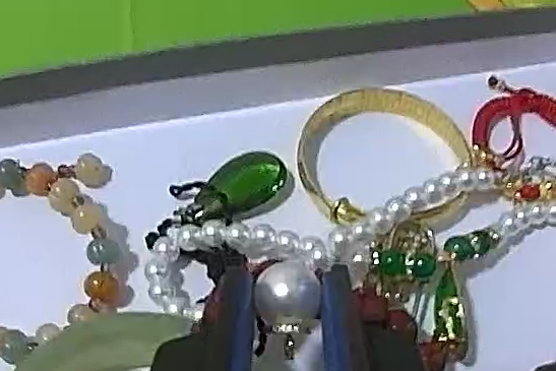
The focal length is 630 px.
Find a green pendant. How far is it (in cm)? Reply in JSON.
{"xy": [248, 183], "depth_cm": 19.7}
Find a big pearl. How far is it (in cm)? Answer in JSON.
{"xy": [288, 289], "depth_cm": 13.1}
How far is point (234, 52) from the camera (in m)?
0.212
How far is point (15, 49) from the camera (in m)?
0.250
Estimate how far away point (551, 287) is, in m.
0.184
